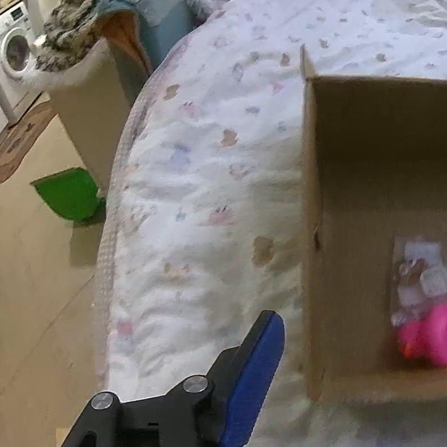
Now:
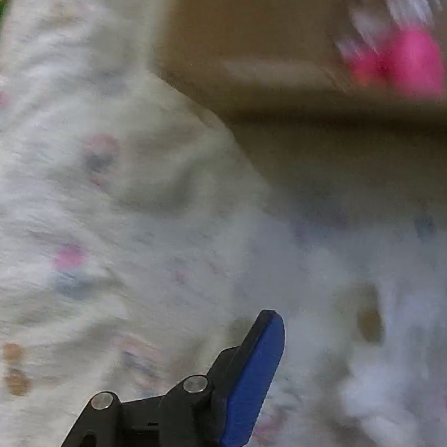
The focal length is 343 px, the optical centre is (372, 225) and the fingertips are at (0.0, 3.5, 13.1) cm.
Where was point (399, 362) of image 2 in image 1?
out of view
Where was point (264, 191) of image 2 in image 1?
[356, 425]
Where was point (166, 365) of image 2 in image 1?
out of view
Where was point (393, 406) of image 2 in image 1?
out of view
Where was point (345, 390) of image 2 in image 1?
out of view
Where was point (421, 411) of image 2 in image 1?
out of view
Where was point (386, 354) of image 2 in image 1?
out of view
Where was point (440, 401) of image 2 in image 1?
out of view
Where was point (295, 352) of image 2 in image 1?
out of view
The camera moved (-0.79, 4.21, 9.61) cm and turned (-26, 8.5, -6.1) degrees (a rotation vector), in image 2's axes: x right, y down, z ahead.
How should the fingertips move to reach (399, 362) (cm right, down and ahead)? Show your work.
In image 1: out of view, so can't triangulate
Depth ≈ 12.8 cm
Right of the camera ≈ 1.1 cm
Down from the camera ≈ 5.4 cm
Offset = (right, down, depth) − fingertips = (1.1, 5.4, 12.8) − (0.0, 3.5, 13.1) = (1.1, 1.9, -0.3) cm
If I closed now, would that point be between the fingertips? maybe
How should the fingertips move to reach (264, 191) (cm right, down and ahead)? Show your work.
In image 1: (356, 425)
Lens distortion: too large to triangulate
Depth ≈ 13.5 cm
Right of the camera ≈ -4.4 cm
Down from the camera ≈ -1.4 cm
Offset = (right, down, depth) − fingertips = (-4.4, -1.4, 13.5) − (0.0, 3.5, 13.1) = (-4.4, -4.9, 0.4) cm
If I closed now, would that point be between the fingertips? no
